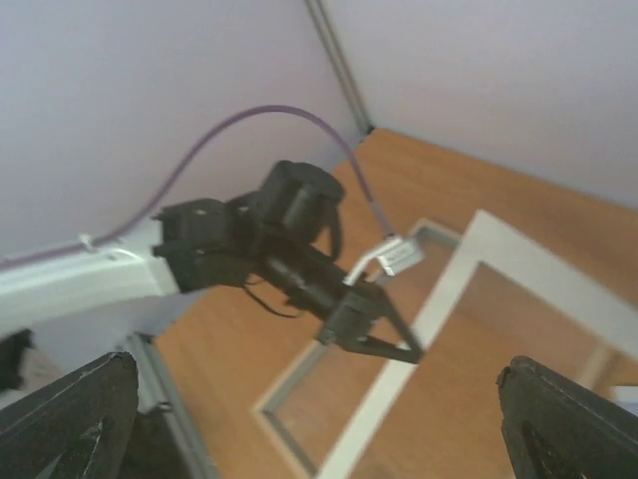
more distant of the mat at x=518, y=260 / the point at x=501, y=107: The point at x=501, y=107
